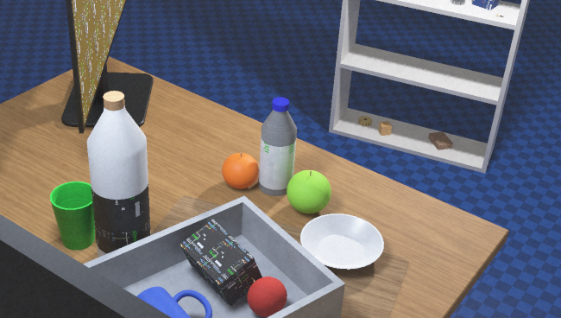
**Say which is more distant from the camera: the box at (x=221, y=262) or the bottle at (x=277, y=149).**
bottle

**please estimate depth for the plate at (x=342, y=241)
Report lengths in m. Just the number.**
1.42

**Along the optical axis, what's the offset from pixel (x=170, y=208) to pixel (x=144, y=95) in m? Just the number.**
0.30

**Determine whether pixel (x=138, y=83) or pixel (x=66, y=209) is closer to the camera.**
pixel (x=66, y=209)

